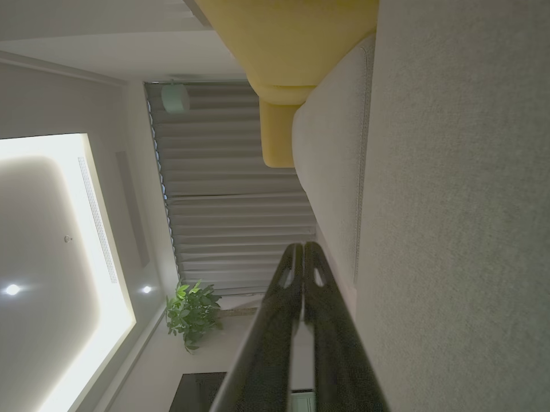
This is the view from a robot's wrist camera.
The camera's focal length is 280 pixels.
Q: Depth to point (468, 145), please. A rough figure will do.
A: 16 cm
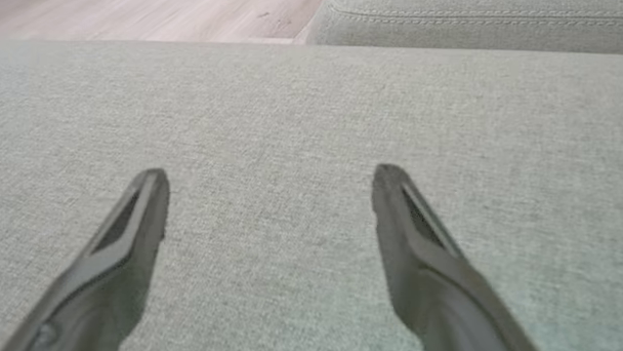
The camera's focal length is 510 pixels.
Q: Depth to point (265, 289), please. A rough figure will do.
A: 15 cm
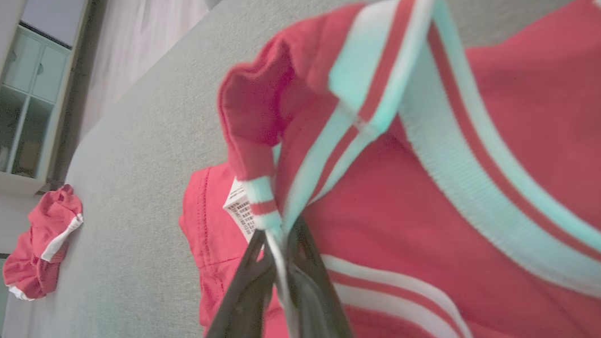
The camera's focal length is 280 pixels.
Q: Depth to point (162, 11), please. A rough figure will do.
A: 146 cm
